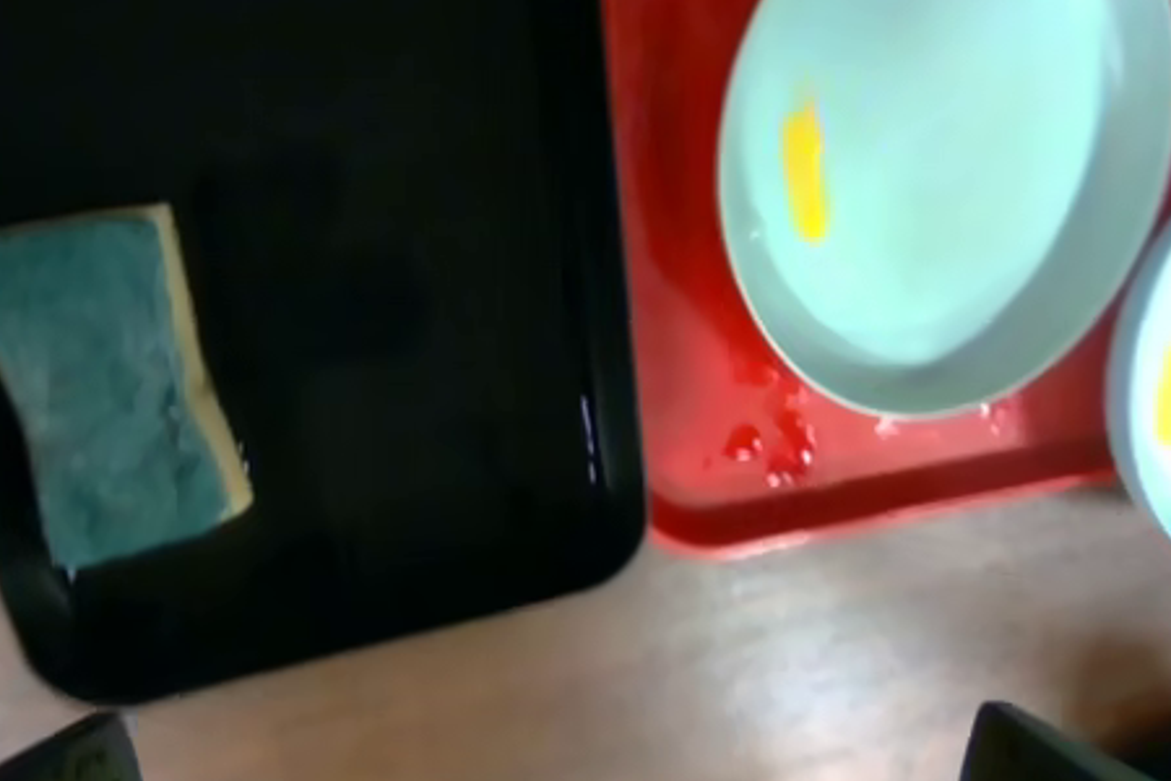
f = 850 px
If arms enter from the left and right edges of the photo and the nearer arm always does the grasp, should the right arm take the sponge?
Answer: no
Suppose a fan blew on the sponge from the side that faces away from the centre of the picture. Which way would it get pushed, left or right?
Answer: right
